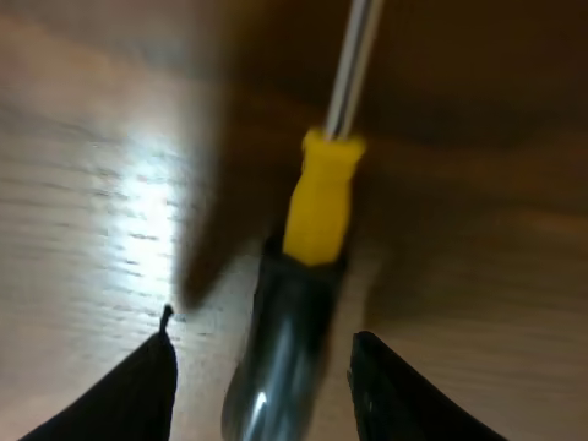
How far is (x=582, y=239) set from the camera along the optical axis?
0.096m

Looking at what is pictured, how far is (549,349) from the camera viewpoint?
11.4 cm

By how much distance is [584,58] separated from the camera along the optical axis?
0.076m

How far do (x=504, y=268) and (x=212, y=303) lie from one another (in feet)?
0.237

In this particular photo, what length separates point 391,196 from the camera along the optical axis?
0.089m

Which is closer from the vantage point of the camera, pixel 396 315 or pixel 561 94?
pixel 561 94

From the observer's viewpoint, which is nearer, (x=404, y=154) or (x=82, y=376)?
(x=404, y=154)

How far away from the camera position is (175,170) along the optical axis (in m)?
0.084

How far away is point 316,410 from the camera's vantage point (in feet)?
0.411

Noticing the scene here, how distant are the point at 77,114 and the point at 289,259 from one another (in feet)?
0.172

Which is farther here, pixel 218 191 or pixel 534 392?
pixel 534 392

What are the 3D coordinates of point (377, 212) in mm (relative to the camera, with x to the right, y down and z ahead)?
(18, -2, 91)

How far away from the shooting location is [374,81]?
0.076 meters

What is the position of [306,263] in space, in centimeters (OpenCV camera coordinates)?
(0.2, 0.9, 8.1)

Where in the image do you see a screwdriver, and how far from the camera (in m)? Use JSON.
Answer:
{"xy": [322, 195], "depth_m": 0.076}

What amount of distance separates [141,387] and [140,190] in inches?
1.62

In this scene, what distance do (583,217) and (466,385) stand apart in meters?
0.058

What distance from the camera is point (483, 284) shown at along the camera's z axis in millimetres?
102
